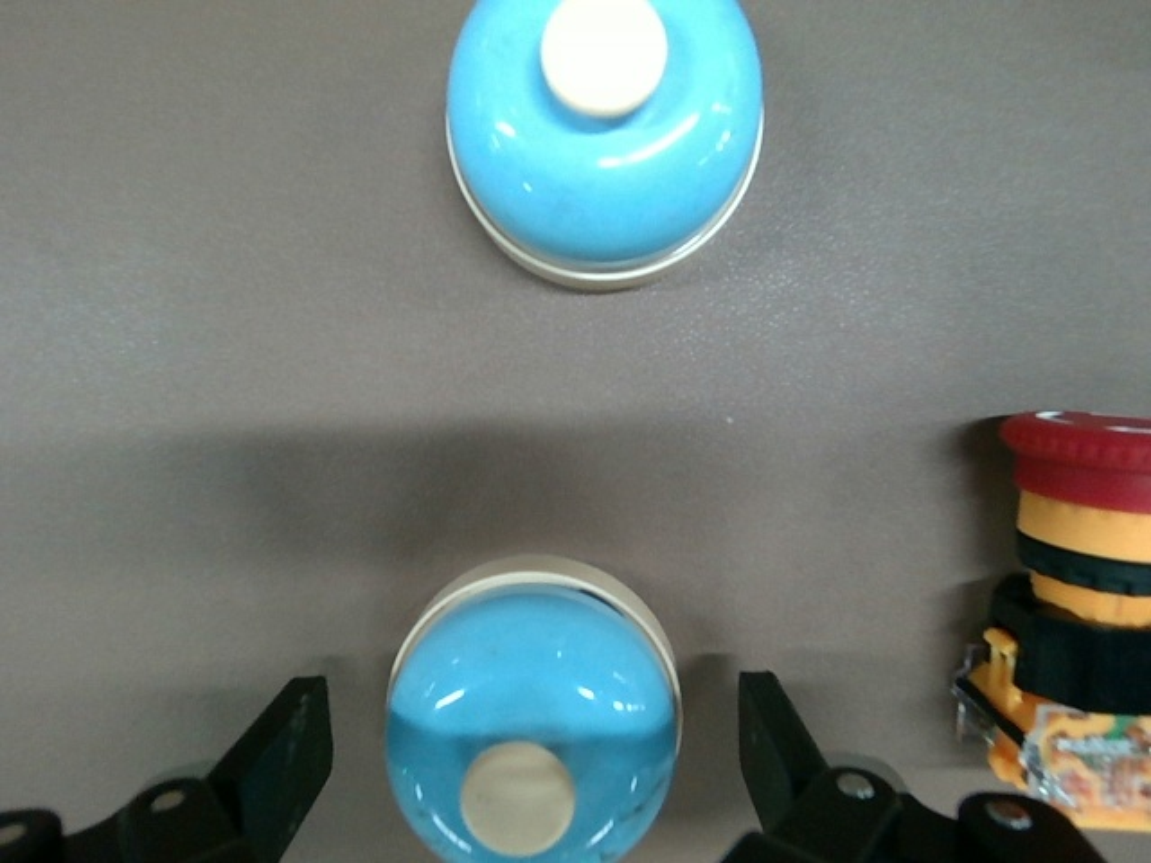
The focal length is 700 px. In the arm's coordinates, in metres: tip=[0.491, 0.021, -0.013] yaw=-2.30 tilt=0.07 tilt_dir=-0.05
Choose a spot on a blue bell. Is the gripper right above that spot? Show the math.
Blue bell: pixel (535, 720)
Going straight down, the gripper lands at: (533, 687)
Gap right in the picture ≈ 0.004 m
Gap up in the picture ≈ 0.012 m (measured in the arm's xy plane; from this camera angle, the point appears below the landing spot)
Picture right, in the arm's axes = (cos(yaw), sin(yaw)) = (cos(-2.30), sin(-2.30)) = (-0.666, -0.746)
Picture up, in the arm's axes = (-sin(yaw), cos(yaw)) = (0.746, -0.666)
Move = gap right × picture right + gap up × picture up = 0.004 × (-0.666, -0.746) + 0.012 × (0.746, -0.666) = (0.006, -0.011) m
Target = tip + move = (0.491, 0.021) + (0.006, -0.011) = (0.497, 0.010) m
Length of the move = √(0.006² + (-0.011)²) = 0.013 m
Lined up (within 0.02 m)? 0.013 < 0.02, so yes
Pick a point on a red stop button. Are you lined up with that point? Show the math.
Red stop button: pixel (1079, 594)
Going straight down, the gripper lands at: (533, 687)
Gap right in the picture ≈ 0.105 m
Gap up in the picture ≈ 0.031 m
Picture right, in the arm's axes = (cos(yaw), sin(yaw)) = (cos(-2.30), sin(-2.30)) = (-0.666, -0.746)
Picture up, in the arm's axes = (-sin(yaw), cos(yaw)) = (0.746, -0.666)
Move = gap right × picture right + gap up × picture up = 0.105 × (-0.666, -0.746) + 0.031 × (0.746, -0.666) = (-0.047, -0.099) m
Target = tip + move = (0.491, 0.021) + (-0.047, -0.099) = (0.444, -0.078) m
Length of the move = √((-0.047)² + (-0.099)²) = 0.110 m
Lined up (within 0.02 m)? 0.110 ≥ 0.02, so no
